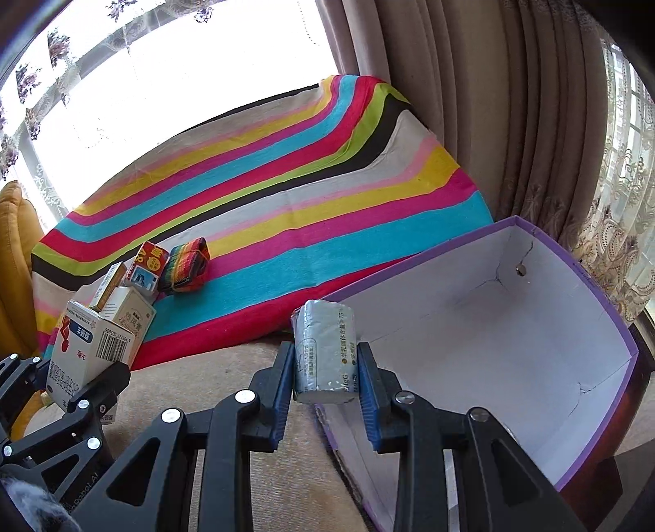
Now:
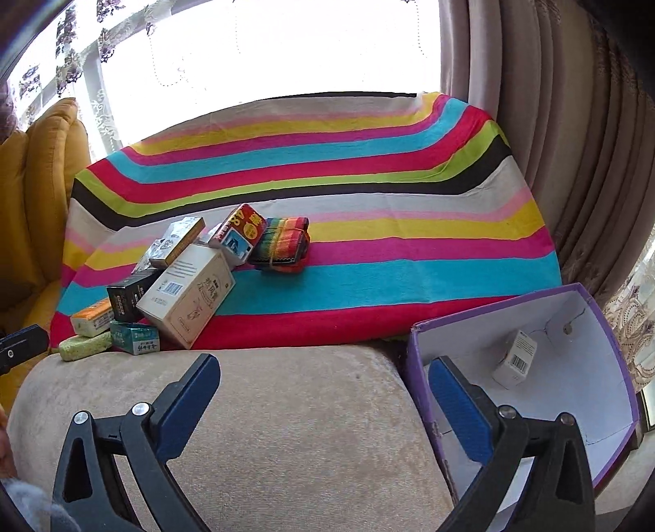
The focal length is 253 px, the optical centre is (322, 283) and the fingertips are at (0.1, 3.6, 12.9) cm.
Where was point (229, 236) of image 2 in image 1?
[136, 273]
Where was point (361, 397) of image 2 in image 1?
[223, 389]
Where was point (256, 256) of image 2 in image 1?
[163, 284]
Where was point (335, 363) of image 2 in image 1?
[214, 362]
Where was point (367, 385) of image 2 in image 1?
[234, 378]
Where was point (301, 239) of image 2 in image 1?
[195, 258]
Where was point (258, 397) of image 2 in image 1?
[144, 398]
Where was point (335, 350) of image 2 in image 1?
[225, 351]
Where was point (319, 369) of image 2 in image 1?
[196, 370]
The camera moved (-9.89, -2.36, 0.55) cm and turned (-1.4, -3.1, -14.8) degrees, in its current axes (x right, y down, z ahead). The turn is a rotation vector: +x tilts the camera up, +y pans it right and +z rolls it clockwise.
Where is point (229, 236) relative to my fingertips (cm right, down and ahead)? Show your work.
Match in image 1: (136, 273)
Lens distortion: too large to triangulate
Depth by eye: about 24.0 cm
Right of the camera: about -9.4 cm
Down from the camera: about -4.7 cm
From the fingertips = (right, down, depth) - fingertips = (-9.4, -4.7, 24.0) - (0.1, 3.6, 12.9) = (-9.5, -8.3, 11.1) cm
Between the fingers? no
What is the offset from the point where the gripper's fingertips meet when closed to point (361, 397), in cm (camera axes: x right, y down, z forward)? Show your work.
Match in image 1: (223, 389)
Lens distortion: too large to triangulate
Depth by eye: about 14.9 cm
Right of the camera: about 2.5 cm
Down from the camera: about 7.3 cm
From the fingertips = (right, down, depth) - fingertips = (2.5, 7.3, 14.9) - (0.1, 3.6, 12.9) = (2.4, 3.7, 2.0) cm
Between the fingers? no
